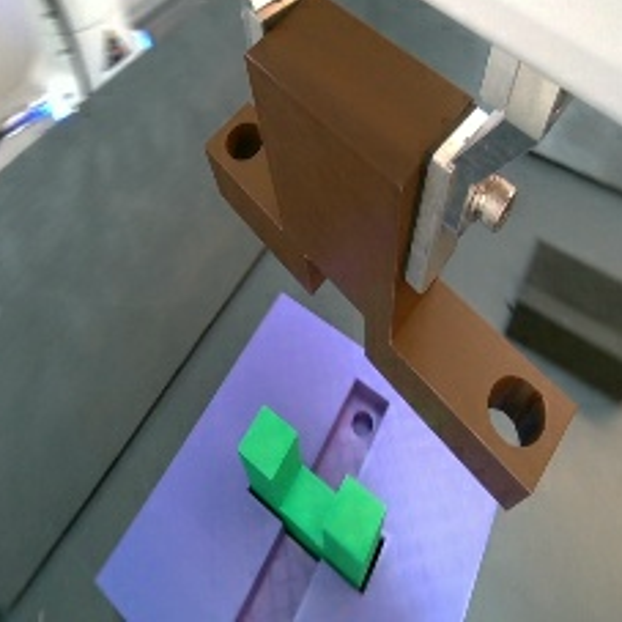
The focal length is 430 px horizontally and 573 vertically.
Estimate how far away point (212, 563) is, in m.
0.31
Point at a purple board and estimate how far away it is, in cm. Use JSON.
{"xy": [201, 546], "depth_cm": 31.6}
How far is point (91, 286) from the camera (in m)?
0.40
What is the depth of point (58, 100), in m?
0.57
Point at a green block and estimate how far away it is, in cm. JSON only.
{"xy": [354, 521], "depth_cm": 26.9}
